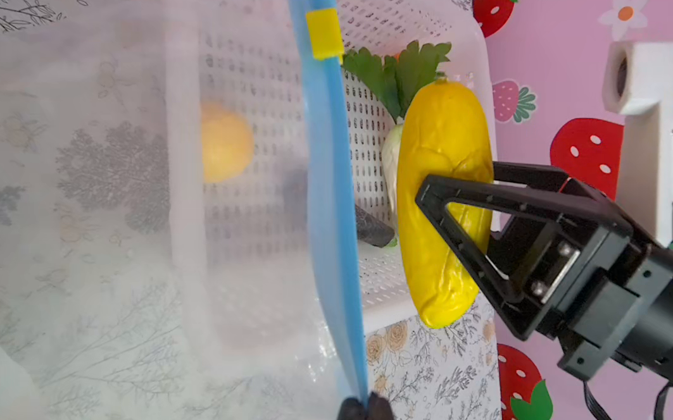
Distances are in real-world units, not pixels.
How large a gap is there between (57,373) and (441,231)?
9.53 inches

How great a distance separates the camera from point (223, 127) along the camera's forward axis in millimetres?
300

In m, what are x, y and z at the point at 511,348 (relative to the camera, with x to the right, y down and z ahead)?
(0.297, 0.217, 0.714)

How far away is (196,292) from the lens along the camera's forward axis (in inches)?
8.84

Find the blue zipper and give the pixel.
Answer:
(332, 206)

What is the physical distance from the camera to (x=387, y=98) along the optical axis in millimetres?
446

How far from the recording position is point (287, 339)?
0.261 m

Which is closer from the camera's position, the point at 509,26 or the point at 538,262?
the point at 538,262

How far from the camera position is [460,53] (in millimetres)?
443

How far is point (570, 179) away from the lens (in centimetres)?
22.8

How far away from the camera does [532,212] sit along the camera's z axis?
0.602 ft

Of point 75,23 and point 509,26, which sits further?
point 509,26

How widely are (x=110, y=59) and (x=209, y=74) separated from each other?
69mm

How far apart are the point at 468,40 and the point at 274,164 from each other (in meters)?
0.242

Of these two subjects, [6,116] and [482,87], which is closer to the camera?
[6,116]

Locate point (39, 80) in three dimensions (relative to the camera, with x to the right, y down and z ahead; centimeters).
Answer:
(-18.0, -7.5, 26.8)

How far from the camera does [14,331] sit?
0.857ft

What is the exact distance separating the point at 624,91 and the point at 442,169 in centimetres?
9.0
